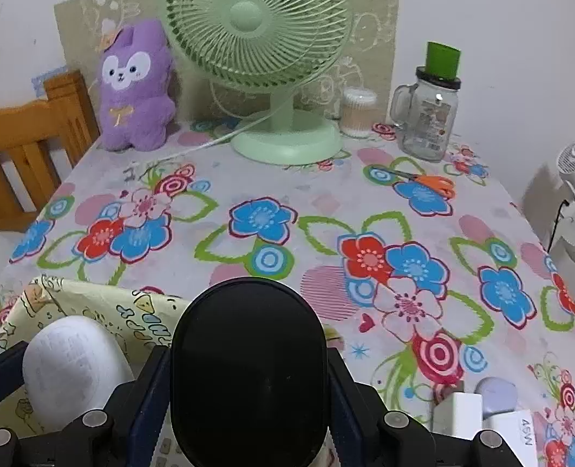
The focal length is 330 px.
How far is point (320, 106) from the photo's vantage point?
582 mm

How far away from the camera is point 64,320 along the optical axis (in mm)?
114

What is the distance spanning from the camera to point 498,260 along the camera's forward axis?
342mm

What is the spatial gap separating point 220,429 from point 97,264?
287mm

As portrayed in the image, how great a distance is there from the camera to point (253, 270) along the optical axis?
1.032 ft

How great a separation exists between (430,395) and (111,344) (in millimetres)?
232

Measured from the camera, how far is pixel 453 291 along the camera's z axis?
1.001ft

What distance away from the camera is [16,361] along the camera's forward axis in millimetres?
97

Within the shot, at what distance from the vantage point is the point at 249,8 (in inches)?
11.15

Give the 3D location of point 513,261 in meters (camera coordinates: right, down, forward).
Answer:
(0.281, 0.025, 0.342)

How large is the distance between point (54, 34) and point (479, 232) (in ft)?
2.485

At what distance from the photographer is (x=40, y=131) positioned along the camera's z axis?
508mm

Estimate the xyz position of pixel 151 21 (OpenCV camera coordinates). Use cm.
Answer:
(-20.6, -35.8, 43.5)

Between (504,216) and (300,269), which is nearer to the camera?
(300,269)

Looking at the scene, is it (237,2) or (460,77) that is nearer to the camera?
(237,2)

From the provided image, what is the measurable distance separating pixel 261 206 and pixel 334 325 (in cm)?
17.2

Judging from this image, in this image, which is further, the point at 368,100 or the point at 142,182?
the point at 368,100

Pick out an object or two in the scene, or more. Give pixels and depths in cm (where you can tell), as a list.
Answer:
- purple plush toy [135,84]: 43.7 cm
- flowered tablecloth [275,225]: 36.6 cm
- green desk fan [259,19]: 29.3 cm
- black oval case [248,387]: 9.9 cm
- glass jar [427,111]
